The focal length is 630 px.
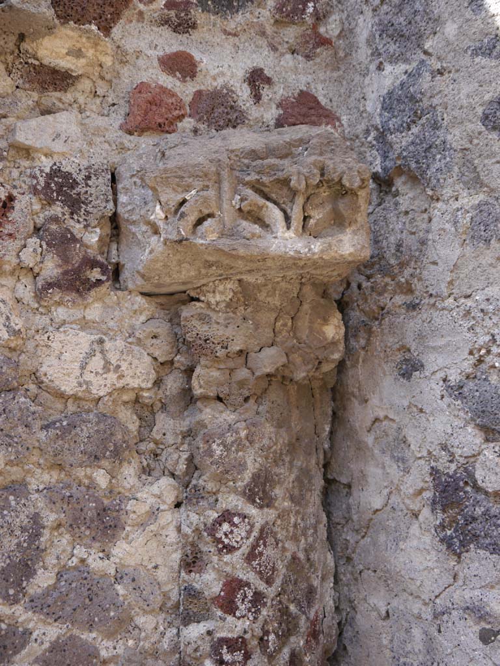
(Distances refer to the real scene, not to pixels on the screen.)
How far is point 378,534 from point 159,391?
0.64 metres

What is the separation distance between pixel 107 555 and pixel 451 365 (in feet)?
2.87

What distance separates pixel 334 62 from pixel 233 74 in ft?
0.99

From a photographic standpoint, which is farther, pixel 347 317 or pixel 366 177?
pixel 347 317

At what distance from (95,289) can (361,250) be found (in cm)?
62

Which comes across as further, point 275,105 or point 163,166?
point 275,105

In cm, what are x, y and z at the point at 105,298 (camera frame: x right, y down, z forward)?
(-34, -8, 150)

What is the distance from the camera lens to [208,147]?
57.1 inches

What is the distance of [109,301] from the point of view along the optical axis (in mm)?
1502

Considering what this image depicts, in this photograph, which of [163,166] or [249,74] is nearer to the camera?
[163,166]

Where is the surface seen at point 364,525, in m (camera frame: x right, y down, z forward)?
(0.29, 0.49, 1.59)

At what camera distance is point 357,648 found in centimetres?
157

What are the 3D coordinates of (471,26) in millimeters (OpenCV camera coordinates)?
(502, -698, 1434)

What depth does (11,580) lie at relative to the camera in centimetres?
129

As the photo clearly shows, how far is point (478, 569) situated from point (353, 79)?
4.18 feet

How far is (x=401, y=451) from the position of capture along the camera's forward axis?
1.51m

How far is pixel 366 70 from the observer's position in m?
1.70

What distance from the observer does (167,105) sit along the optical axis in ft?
5.25

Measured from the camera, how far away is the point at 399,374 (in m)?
1.53

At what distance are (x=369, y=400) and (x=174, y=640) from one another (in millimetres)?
728

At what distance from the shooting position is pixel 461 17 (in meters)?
1.45
